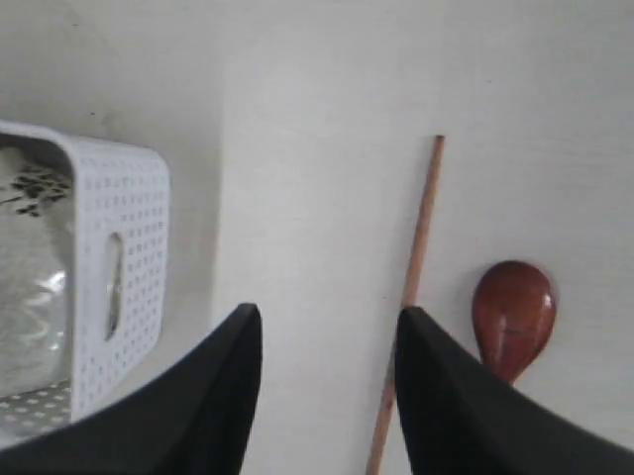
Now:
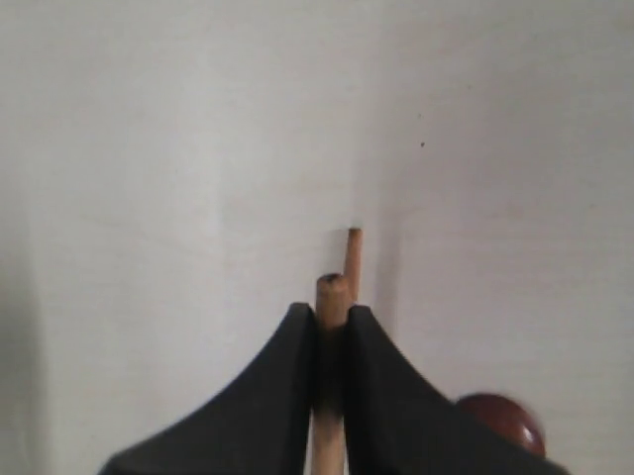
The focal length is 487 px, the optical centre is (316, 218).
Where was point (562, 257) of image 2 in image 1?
[592, 170]
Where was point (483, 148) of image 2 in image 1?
[547, 89]
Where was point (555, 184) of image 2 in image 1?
[593, 118]
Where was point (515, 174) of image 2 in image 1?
[567, 108]
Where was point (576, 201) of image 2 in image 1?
[606, 131]
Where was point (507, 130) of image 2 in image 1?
[565, 77]
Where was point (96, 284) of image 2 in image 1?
[269, 157]
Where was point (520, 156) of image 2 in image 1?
[572, 96]
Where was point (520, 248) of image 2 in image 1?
[564, 161]
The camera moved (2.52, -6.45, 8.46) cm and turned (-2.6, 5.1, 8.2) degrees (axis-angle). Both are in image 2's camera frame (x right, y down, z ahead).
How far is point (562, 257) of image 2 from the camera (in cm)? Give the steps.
Match in image 1: (592, 170)
Lens distortion: small
Corrected for the turn = (592, 170) rotated by (2.6, -5.1, -8.2) degrees = (529, 116)
Parallax in y = 116 - 257 = -141 px
Pixels from centre = 116 - 218 = -102 px
Depth = (focal length * move down - pixels from centre * move ahead) / parallax = (487 * (-6.45) - (-102) * 8.46) / (-141) = (-3141.15 - (-862.92)) / (-141) = -2278.23 / (-141) = 16.2 cm
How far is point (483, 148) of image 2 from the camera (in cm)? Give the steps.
Match in image 1: (547, 89)
Lens distortion: small
Corrected for the turn = (547, 89) rotated by (2.6, -5.1, -8.2) degrees = (477, 42)
Parallax in y = 42 - 148 = -106 px
Pixels from centre = 42 - 218 = -176 px
Depth = (focal length * move down - pixels from centre * move ahead) / parallax = (487 * (-6.45) - (-176) * 8.46) / (-106) = (-3141.15 - (-1488.96)) / (-106) = -1652.19 / (-106) = 15.6 cm
